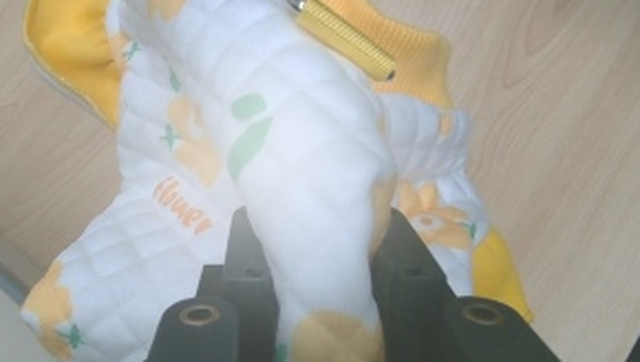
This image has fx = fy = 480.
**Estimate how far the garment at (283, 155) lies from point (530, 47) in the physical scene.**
30 cm

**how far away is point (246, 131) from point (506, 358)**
5 cm

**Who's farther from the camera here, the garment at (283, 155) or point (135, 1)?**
point (135, 1)

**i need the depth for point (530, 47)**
33 cm

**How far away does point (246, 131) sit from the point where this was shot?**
8 cm

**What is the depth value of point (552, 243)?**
30 cm

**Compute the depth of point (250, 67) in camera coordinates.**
9 cm

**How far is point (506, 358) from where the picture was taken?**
6 cm

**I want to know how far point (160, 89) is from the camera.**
14 cm

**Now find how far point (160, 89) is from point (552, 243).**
26 cm

